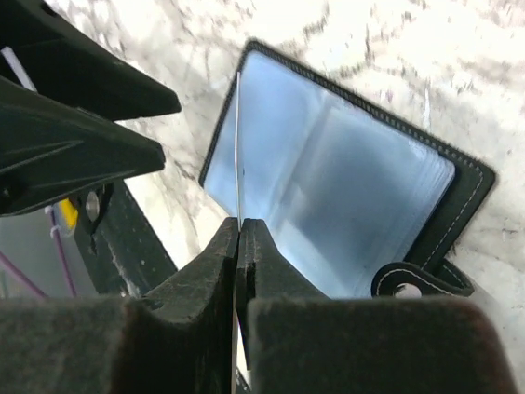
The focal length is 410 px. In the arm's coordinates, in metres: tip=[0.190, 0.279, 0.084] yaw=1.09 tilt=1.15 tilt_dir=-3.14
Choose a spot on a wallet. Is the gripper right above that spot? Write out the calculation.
Wallet: pixel (365, 192)
Spot straight below the gripper: (341, 219)
Offset right in the image ≈ 0.014 m
Offset up in the image ≈ 0.013 m
Image right, in the arm's axes = (cos(yaw), sin(yaw)) = (cos(1.09), sin(1.09)) = (0.462, 0.887)
Image up, in the arm's axes = (-sin(yaw), cos(yaw)) = (-0.887, 0.462)
Move = offset right · image right + offset up · image up = 0.014 · (0.462, 0.887) + 0.013 · (-0.887, 0.462) = (-0.005, 0.018) m
Goal = tip + move = (0.190, 0.279) + (-0.005, 0.018) = (0.185, 0.297) m
Distance to move = √((-0.005)² + 0.018²) = 0.019 m
Lined up (within 0.02 m)? 0.019 < 0.02, so yes
